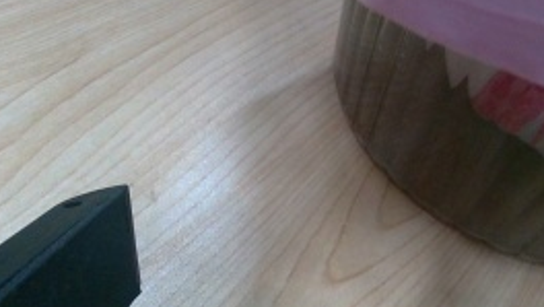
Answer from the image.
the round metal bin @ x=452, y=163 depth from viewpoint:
5.2 inches
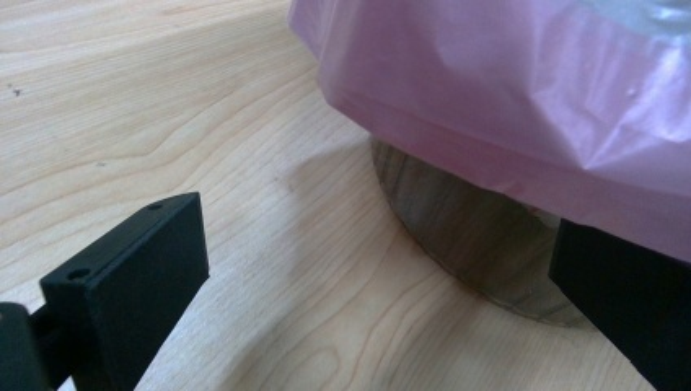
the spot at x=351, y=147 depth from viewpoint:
7.1 inches
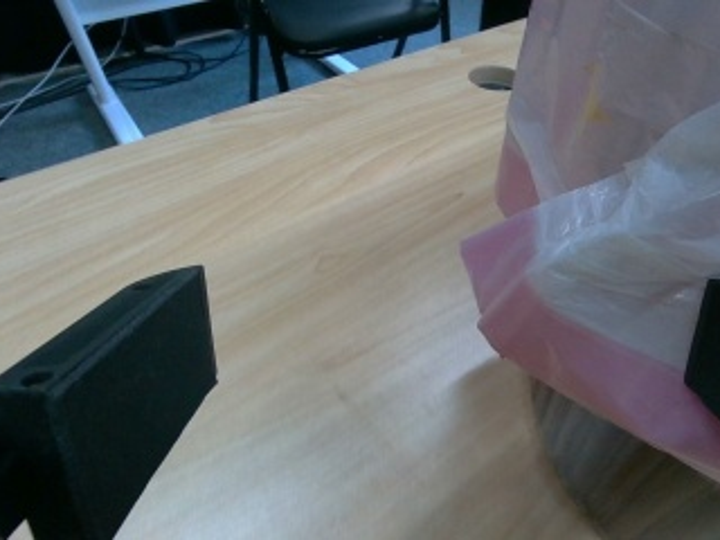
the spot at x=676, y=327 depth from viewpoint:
3.6 inches
